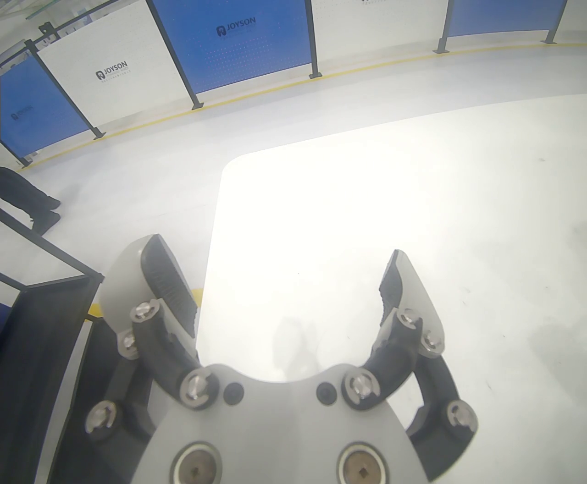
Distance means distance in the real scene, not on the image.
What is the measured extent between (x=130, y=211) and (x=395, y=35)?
319.4cm

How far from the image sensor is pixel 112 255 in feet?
4.730

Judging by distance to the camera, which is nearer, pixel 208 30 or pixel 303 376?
pixel 303 376

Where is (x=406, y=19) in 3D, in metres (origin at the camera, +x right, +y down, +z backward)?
(1.278, -2.346, -2.106)

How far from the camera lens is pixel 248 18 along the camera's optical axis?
79.29 inches

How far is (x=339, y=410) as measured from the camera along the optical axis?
0.184 ft

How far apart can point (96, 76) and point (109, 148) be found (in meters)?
0.791

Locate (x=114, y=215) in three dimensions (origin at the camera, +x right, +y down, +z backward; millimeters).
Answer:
(-1347, -210, -1688)

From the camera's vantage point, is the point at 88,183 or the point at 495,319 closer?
the point at 495,319

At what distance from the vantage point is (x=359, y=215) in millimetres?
313

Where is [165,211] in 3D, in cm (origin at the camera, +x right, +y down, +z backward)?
(-87.1, -22.1, -157.9)

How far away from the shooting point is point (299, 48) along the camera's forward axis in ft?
7.419

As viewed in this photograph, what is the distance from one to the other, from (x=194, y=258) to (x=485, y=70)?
10.021 feet

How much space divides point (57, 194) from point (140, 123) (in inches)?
49.92

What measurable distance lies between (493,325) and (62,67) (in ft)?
12.536

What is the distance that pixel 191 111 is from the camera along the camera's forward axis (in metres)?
2.585

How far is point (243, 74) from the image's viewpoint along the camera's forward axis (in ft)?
7.984

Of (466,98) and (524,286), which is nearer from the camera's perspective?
(524,286)

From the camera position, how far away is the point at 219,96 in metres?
2.599

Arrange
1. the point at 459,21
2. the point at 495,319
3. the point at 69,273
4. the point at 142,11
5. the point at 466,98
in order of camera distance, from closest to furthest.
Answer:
the point at 495,319
the point at 69,273
the point at 466,98
the point at 142,11
the point at 459,21

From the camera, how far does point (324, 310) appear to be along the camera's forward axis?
24.4cm

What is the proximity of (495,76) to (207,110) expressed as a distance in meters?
2.885

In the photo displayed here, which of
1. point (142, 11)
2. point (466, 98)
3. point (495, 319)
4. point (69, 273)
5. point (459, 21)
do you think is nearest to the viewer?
point (495, 319)
